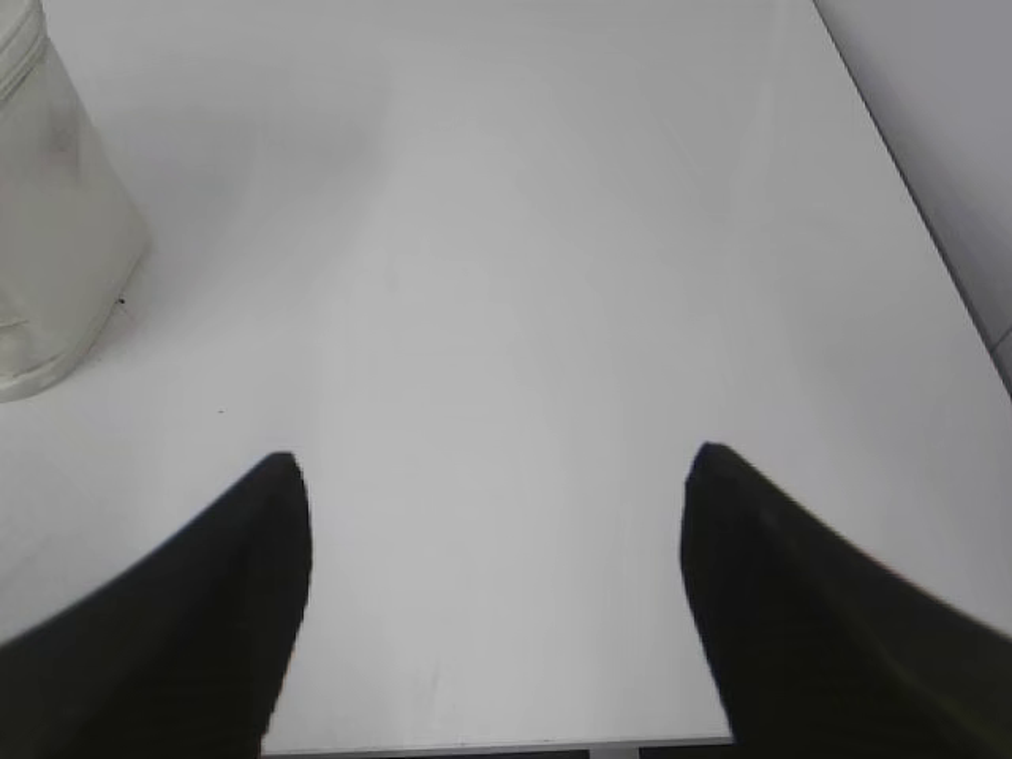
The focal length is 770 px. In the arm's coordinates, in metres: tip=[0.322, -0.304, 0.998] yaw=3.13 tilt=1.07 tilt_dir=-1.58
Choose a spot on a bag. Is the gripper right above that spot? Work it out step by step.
Bag: at (48, 236)
Spot straight below the gripper: (491, 750)
Error right in the picture ≈ -0.182 m
Error up in the picture ≈ 0.182 m
Picture right, in the arm's axes = (cos(yaw), sin(yaw)) = (cos(3.13), sin(3.13)) = (-1.000, 0.012)
Picture up, in the arm's axes = (-sin(yaw), cos(yaw)) = (-0.012, -1.000)
Move = error right × picture right + error up × picture up = -0.182 × (-1.000, 0.012) + 0.182 × (-0.012, -1.000) = (0.180, -0.184) m
New position = tip + move = (0.322, -0.304) + (0.180, -0.184) = (0.502, -0.488) m
Distance to move = √(0.180² + (-0.184)²) = 0.257 m
Lined up (within 0.02 m)? 0.257 ≥ 0.02, so no
